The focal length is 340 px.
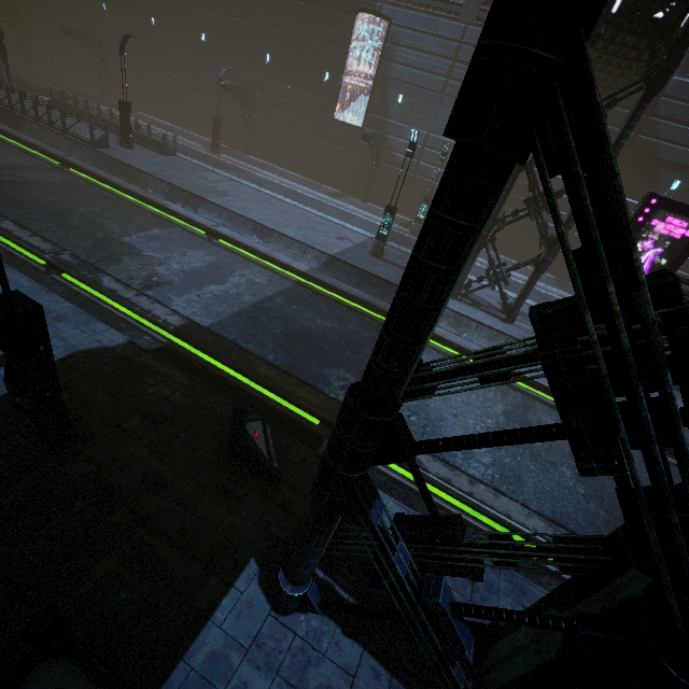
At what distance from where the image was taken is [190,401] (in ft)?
22.3

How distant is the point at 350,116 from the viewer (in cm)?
2659

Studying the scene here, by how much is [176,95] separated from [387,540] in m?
41.6

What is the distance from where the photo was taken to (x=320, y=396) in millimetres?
8469

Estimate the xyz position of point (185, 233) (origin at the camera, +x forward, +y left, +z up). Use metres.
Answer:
(16.09, 7.42, 5.21)

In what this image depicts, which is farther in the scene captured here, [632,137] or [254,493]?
[632,137]

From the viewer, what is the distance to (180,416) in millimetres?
6457

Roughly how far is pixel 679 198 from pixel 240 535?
29.5 metres

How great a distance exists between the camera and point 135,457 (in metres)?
5.58

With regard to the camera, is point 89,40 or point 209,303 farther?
point 89,40

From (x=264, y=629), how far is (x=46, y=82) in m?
49.9

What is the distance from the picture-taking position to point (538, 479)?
30.4 ft

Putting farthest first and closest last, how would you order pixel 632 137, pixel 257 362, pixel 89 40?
1. pixel 89 40
2. pixel 632 137
3. pixel 257 362

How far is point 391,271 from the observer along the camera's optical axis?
1625cm

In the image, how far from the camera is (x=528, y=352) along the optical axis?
262cm

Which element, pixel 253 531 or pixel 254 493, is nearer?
pixel 253 531

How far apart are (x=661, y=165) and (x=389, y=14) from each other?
64.9 ft

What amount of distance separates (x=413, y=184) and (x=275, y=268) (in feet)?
55.5

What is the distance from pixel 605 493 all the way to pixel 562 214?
67.5ft

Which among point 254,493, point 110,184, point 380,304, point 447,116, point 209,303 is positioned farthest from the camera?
point 447,116

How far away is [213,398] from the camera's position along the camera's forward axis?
7.02 m

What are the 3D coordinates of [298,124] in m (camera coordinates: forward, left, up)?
(28.45, 3.78, 18.18)

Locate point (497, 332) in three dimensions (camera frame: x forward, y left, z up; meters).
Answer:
(14.15, -6.30, 0.51)
